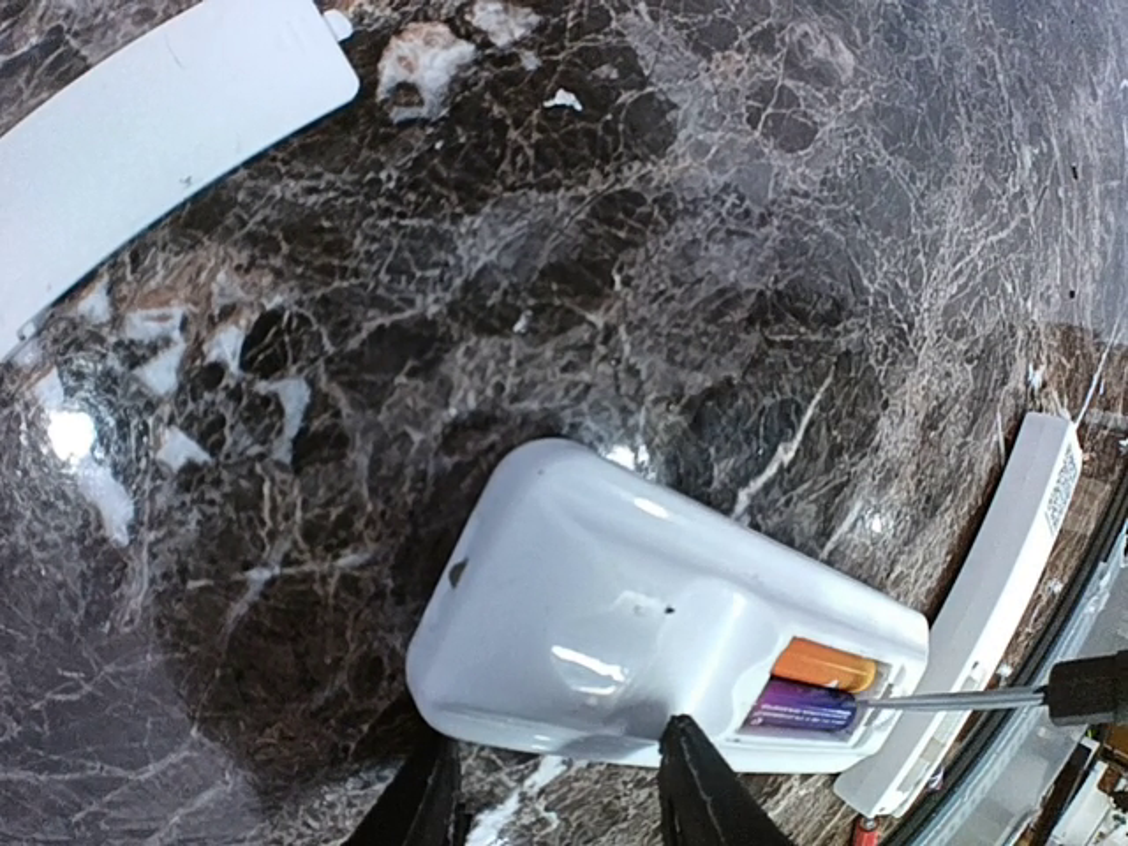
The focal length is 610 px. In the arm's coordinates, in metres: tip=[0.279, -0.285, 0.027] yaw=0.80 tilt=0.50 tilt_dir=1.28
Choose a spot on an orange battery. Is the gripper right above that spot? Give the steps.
Orange battery: pixel (808, 661)
Where the gripper would land: (563, 745)
Offset right in the picture ≈ 0.050 m
Offset up in the picture ≈ 0.005 m
Picture right, in the arm's axes = (cos(yaw), sin(yaw)) = (cos(0.80), sin(0.80)) = (0.697, 0.717)
Picture up, in the arm's axes = (-sin(yaw), cos(yaw)) = (-0.717, 0.697)
Move = offset right · picture right + offset up · picture up = 0.050 · (0.697, 0.717) + 0.005 · (-0.717, 0.697) = (0.031, 0.039) m
New position = tip + move = (0.279, -0.285) + (0.031, 0.039) = (0.310, -0.246) m
Length of the move = √(0.031² + 0.039²) = 0.050 m
Lined up (within 0.02 m)? 0.050 ≥ 0.02, so no
